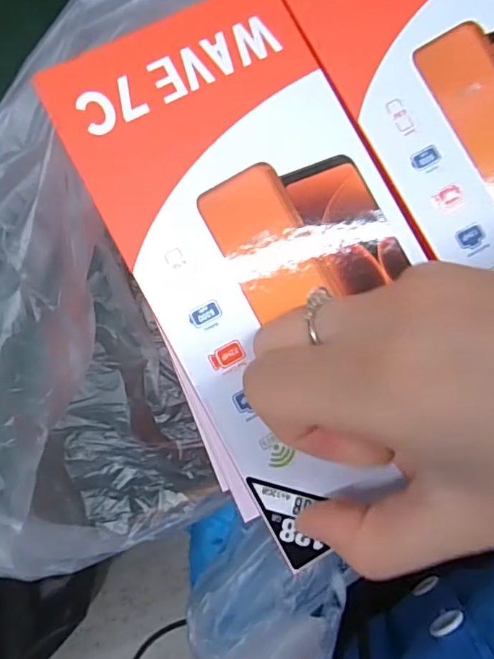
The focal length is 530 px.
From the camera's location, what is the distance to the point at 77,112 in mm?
169

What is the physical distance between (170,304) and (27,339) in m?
0.098

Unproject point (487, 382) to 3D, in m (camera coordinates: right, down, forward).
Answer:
(0.051, 0.011, 0.116)

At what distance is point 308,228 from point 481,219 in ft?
0.201

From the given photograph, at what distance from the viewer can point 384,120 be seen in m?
0.183

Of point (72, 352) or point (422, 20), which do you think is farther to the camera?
point (72, 352)

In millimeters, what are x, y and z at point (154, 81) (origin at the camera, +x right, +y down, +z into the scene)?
(-31, -83, 173)

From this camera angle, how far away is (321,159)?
180mm

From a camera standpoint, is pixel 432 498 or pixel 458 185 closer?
pixel 432 498

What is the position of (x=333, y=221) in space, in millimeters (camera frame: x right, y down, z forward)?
(29, -36, 179)

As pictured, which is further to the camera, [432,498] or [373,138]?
[373,138]

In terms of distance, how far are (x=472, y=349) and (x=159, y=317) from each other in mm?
94

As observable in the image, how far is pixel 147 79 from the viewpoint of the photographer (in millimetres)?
173

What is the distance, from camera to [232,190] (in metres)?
0.175

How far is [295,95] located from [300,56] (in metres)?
0.015

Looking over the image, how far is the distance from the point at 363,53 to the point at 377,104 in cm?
1.9

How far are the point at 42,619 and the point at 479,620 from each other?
51.9cm

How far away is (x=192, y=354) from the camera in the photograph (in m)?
0.173

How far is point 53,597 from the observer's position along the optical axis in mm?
635

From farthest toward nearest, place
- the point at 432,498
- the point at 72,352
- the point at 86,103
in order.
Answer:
the point at 72,352 > the point at 86,103 > the point at 432,498

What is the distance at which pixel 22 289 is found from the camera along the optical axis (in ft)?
0.753

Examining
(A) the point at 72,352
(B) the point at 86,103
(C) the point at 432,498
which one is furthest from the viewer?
(A) the point at 72,352

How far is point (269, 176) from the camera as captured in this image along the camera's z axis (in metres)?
0.177
